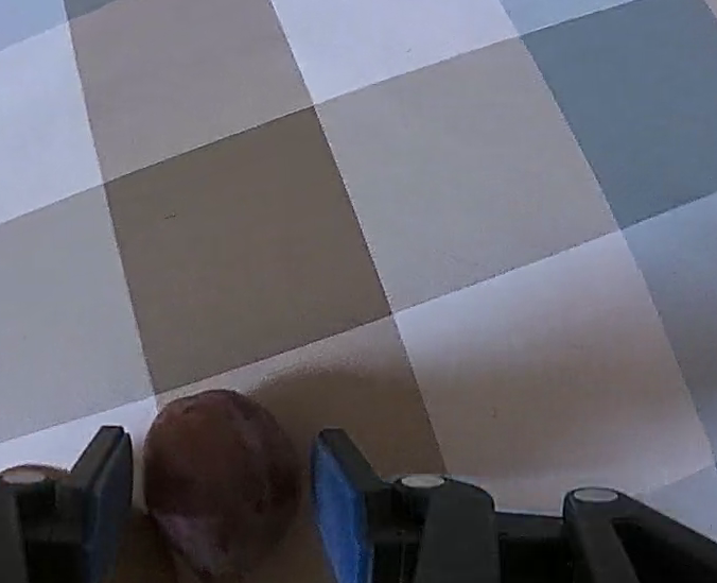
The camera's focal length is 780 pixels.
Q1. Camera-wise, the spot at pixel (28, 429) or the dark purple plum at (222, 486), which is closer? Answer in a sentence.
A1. Looking at the spot at pixel (28, 429) and the dark purple plum at (222, 486), the camera sits closer to the dark purple plum at (222, 486).

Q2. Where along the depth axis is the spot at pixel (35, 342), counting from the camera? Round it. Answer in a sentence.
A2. The spot at pixel (35, 342) appears at a camera distance of 0.21 metres.

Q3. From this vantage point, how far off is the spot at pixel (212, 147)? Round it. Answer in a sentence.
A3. Measured from the camera, the spot at pixel (212, 147) is 0.22 metres away.

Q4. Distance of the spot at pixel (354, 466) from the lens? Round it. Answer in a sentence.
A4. The camera sees the spot at pixel (354, 466) at a depth of 0.12 metres.

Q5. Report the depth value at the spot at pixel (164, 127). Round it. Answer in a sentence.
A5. The camera depth at the spot at pixel (164, 127) is 0.22 metres.

